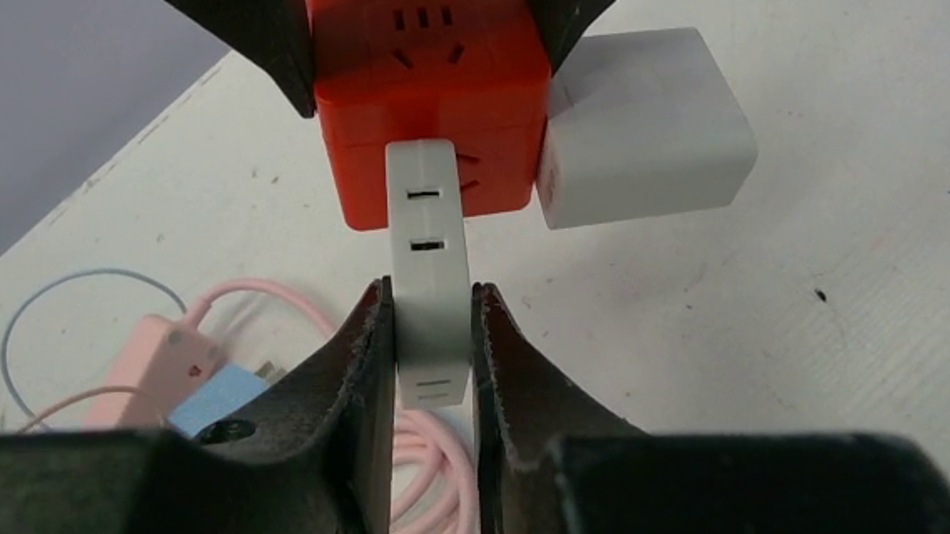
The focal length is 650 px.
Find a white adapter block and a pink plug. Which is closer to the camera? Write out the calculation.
White adapter block: pixel (651, 134), depth ≈ 17.5 cm
Pink plug: pixel (164, 359), depth ≈ 35.2 cm
Depths: 17.5 < 35.2
Answer: white adapter block
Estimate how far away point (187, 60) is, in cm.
62.9
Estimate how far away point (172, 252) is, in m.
0.47
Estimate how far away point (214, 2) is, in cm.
12.0
